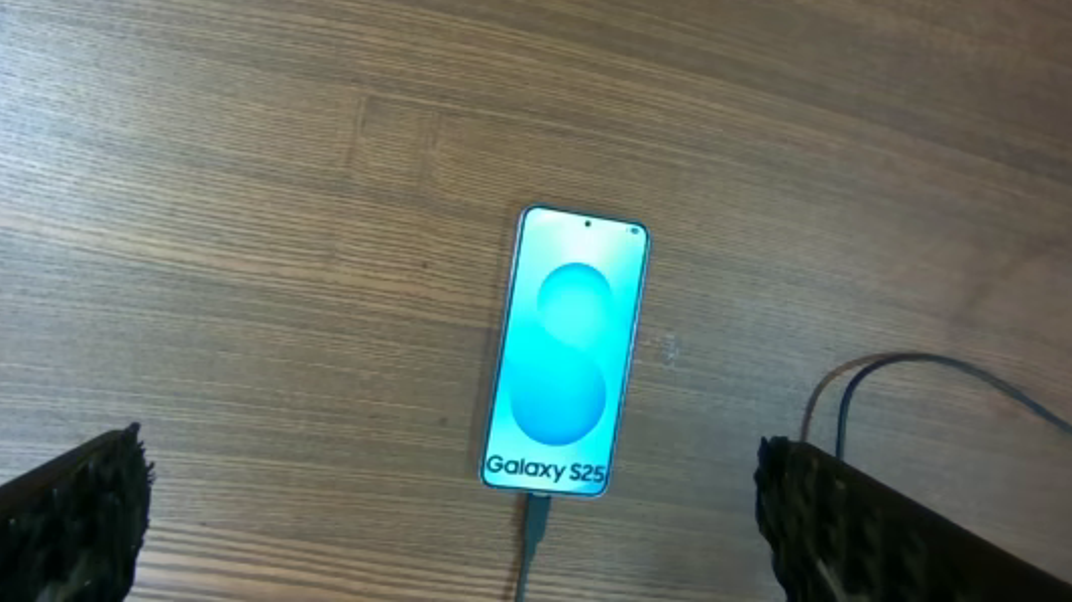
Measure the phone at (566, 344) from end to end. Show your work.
Physical size ~ 14.4 cm
Edges: (543, 491), (587, 215)
Apparent size = sqrt((587 - 543)**2 + (491 - 215)**2) = 279 px
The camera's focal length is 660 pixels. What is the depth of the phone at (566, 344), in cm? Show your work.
Distance = focal length * physical size / apparent size = 660 * 14.4 / 279 = 34.1 cm
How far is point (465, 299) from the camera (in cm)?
33.7
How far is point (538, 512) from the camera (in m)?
0.345
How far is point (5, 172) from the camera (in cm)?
29.6
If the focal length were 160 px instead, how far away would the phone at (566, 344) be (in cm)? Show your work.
Distance = focal length * physical size / apparent size = 160 * 14.4 / 279 = 8.3 cm
